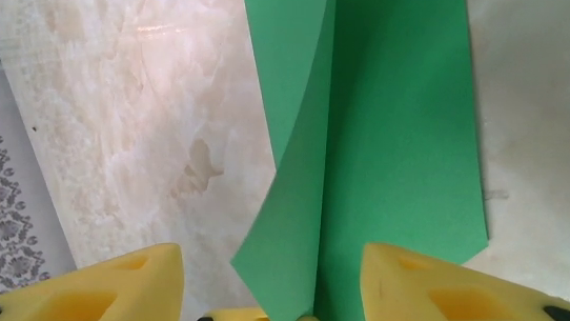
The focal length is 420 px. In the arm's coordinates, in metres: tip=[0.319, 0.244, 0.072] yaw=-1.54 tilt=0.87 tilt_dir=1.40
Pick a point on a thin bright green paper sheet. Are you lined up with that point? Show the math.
Thin bright green paper sheet: at (360, 28)
Where the gripper would land if lowered straight down: (421, 177)
Offset right in the image ≈ -0.026 m
Offset up in the image ≈ 0.046 m
Image right, in the arm's axes = (cos(yaw), sin(yaw)) = (cos(-1.54), sin(-1.54)) = (0.031, -1.000)
Image up, in the arm's axes = (-sin(yaw), cos(yaw)) = (1.000, 0.031)
Move = offset right × image right + offset up × image up = -0.026 × (0.031, -1.000) + 0.046 × (1.000, 0.031) = (0.045, 0.027) m
New position = tip + move = (0.319, 0.244) + (0.045, 0.027) = (0.364, 0.271) m
Distance to move = √(0.045² + 0.027²) = 0.052 m
Lined up (within 0.02 m)? 0.052 ≥ 0.02, so no
